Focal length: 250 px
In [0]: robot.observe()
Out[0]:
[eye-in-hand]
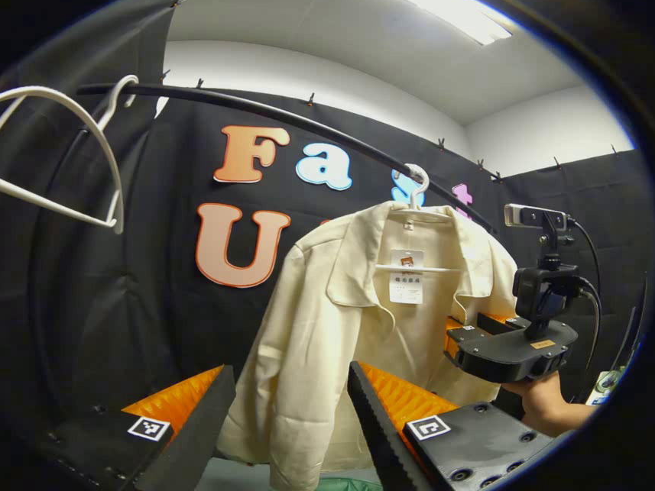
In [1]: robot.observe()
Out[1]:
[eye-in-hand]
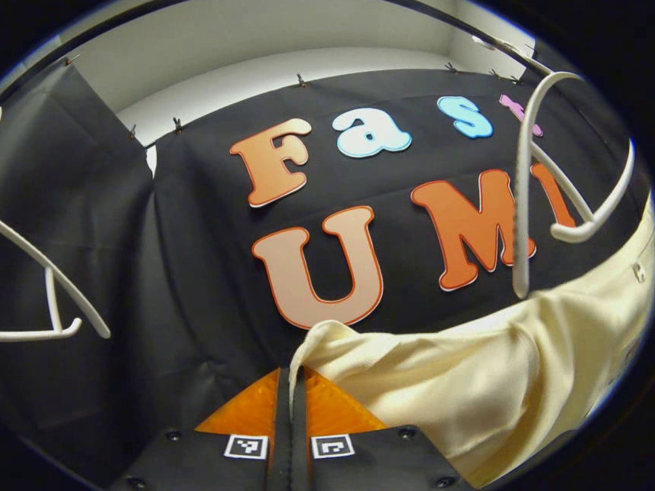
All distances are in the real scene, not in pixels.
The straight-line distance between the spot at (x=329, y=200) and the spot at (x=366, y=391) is 57.4 cm.
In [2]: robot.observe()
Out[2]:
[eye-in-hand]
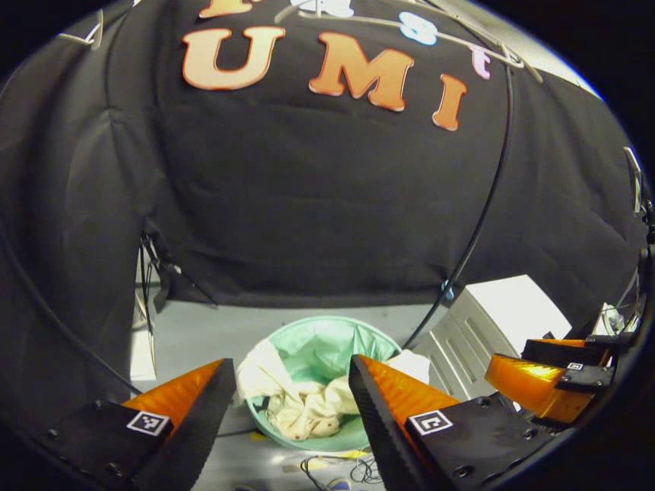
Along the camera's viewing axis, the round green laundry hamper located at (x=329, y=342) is 61.5 cm out.
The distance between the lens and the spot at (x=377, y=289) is 124.8 cm.
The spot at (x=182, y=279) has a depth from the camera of 94.3 cm.
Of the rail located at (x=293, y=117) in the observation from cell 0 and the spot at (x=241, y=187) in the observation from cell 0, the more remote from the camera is the spot at (x=241, y=187) in the observation from cell 0.
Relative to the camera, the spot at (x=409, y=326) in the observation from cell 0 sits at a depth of 31.8 cm.
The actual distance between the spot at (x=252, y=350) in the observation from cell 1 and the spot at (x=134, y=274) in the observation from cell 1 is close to 43.3 cm.
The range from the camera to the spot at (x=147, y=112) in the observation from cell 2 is 54.9 cm.
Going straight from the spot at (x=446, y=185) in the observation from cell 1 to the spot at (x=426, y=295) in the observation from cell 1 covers 34.7 cm.
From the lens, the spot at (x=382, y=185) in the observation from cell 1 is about 64.8 cm away.
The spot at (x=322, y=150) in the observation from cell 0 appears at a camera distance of 96.2 cm.
